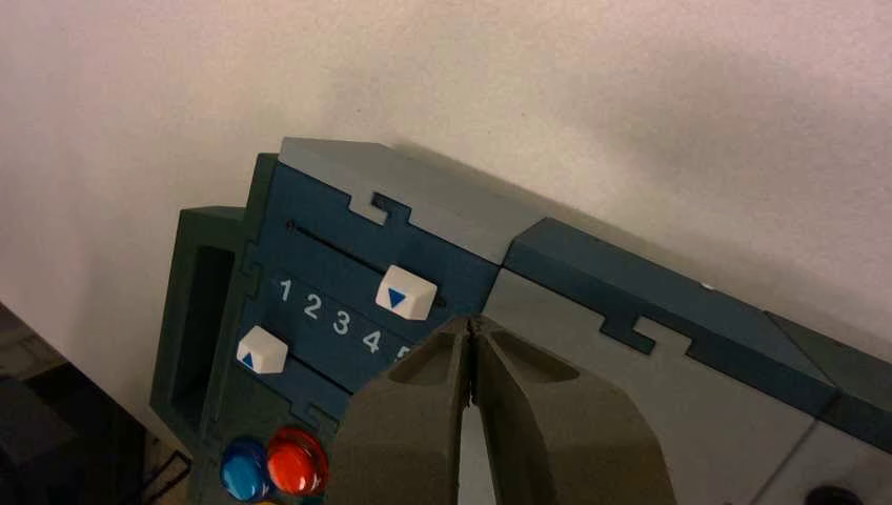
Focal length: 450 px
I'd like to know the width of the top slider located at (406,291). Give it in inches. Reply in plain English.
About 0.8 inches.
